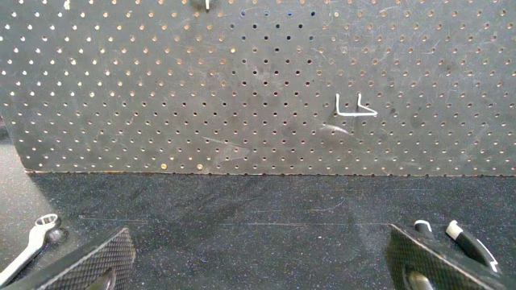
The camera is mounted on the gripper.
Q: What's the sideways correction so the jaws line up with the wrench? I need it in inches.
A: 9.6 inches left
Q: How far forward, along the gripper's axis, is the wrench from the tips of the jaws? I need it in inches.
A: 5.4 inches
